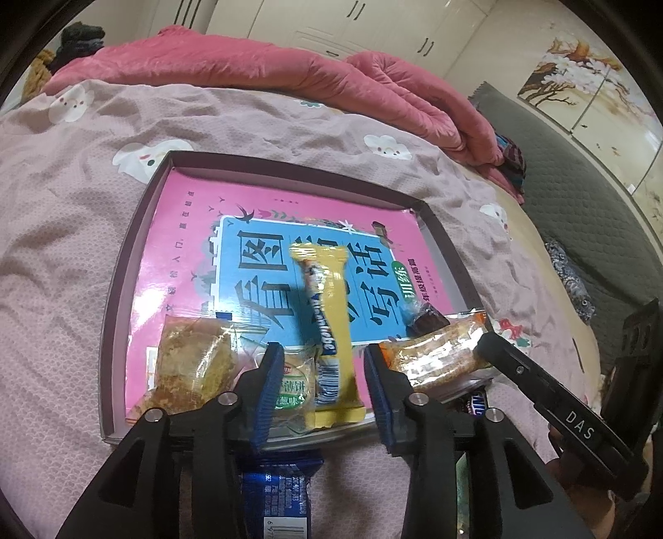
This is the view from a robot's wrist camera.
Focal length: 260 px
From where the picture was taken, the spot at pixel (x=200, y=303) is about 15 centimeters away.
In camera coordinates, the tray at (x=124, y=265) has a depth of 12 centimeters.
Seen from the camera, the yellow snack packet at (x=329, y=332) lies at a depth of 14 centimeters.
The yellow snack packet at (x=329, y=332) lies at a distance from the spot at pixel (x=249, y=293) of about 6 centimeters.
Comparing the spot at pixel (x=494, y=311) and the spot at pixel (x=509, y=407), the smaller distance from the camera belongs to the spot at pixel (x=509, y=407).
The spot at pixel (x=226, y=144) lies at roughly 25 centimeters from the camera.
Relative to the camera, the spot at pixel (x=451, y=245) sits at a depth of 27 centimeters.
